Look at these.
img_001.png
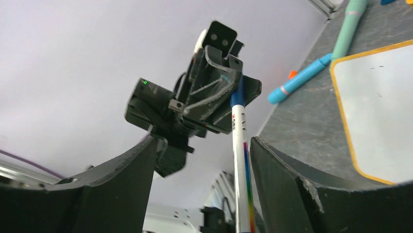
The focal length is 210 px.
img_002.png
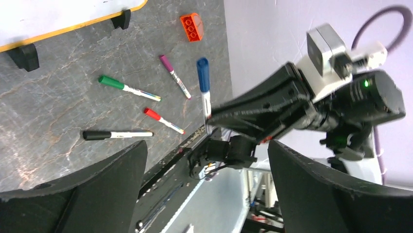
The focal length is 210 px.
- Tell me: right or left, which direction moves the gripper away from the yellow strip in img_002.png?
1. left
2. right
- 2
